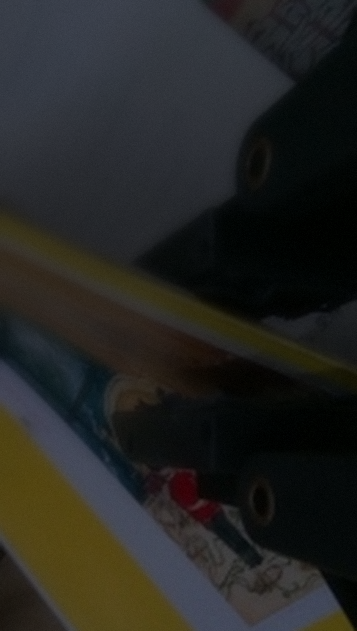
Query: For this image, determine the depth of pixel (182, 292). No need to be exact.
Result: 3 in
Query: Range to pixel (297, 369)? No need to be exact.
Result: 3 in
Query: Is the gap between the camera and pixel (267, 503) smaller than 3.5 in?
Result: yes
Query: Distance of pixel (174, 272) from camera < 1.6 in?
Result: no
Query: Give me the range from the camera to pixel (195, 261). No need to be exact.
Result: 3 in
